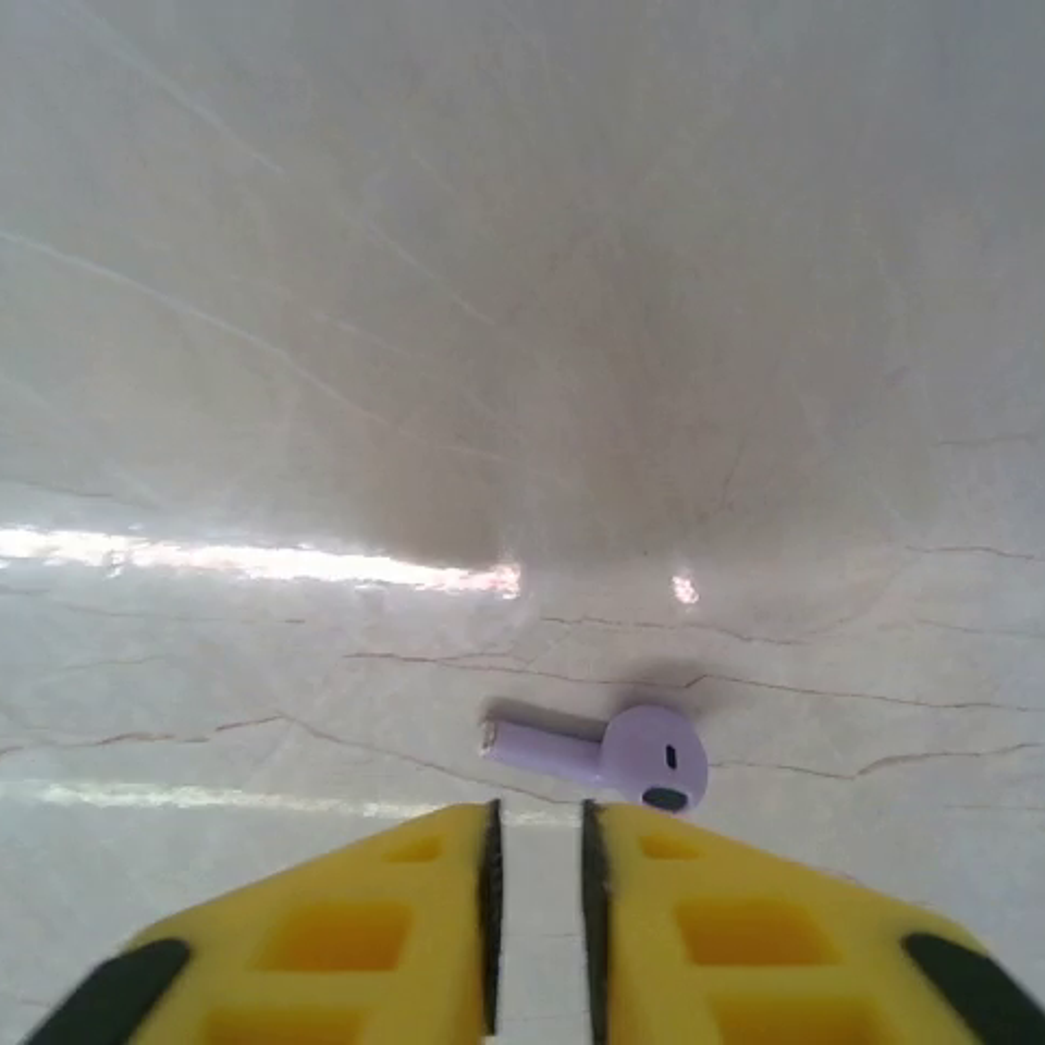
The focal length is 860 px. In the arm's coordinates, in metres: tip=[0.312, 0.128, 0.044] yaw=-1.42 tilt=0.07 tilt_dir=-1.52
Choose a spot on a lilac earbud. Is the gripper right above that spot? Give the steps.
Lilac earbud: pixel (652, 756)
Going straight down, the gripper lands at: (523, 667)
Gap right in the picture ≈ 0.017 m
Gap up in the picture ≈ -0.009 m
Picture right, in the arm's axes = (cos(yaw), sin(yaw)) = (cos(-1.42), sin(-1.42)) = (0.150, -0.989)
Picture up, in the arm's axes = (-sin(yaw), cos(yaw)) = (0.989, 0.150)
Move = gap right × picture right + gap up × picture up = 0.017 × (0.150, -0.989) + (-0.009) × (0.989, 0.150) = (-0.006, -0.018) m
New position = tip + move = (0.312, 0.128) + (-0.006, -0.018) = (0.306, 0.110) m
Distance to move = √((-0.006)² + (-0.018)²) = 0.019 m
Lined up (within 0.02 m)? 0.019 < 0.02, so yes
